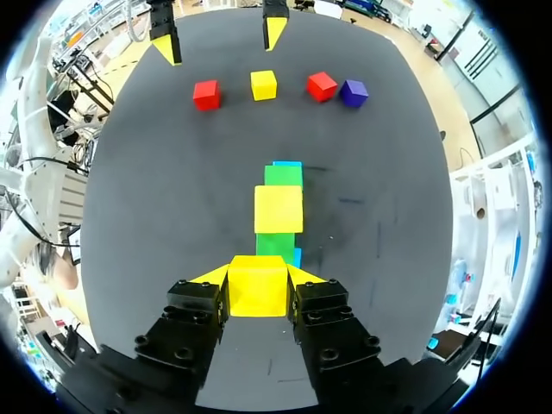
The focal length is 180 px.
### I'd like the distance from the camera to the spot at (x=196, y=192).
205 millimeters

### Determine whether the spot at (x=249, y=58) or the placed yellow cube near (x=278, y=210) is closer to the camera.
the placed yellow cube near (x=278, y=210)

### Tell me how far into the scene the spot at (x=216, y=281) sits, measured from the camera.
77 millimeters

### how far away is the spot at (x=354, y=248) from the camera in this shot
197 millimeters

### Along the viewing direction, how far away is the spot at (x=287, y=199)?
115 millimeters

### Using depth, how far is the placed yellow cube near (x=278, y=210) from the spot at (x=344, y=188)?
133 millimeters

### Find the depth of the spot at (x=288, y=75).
237 millimeters

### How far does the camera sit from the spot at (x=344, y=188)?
209 millimeters

